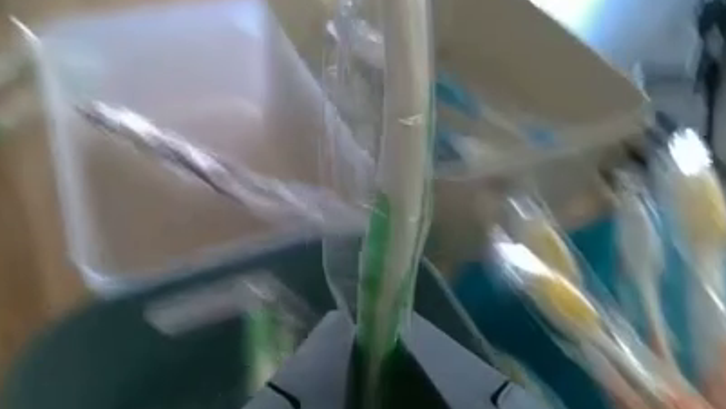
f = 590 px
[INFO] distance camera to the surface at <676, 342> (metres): 0.225
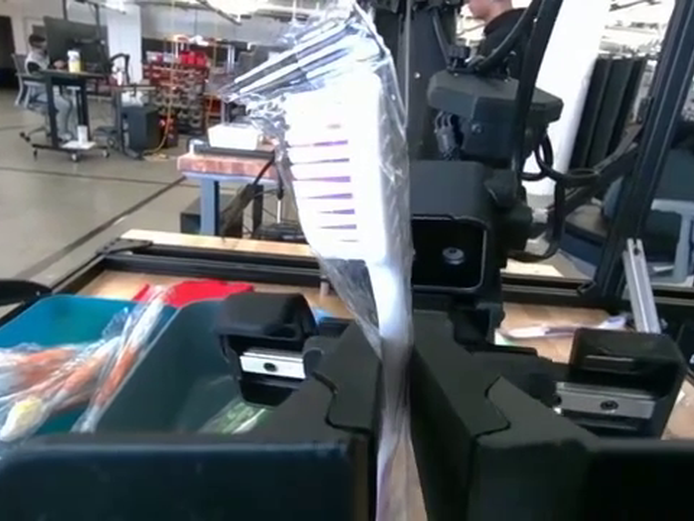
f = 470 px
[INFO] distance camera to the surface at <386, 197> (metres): 0.088
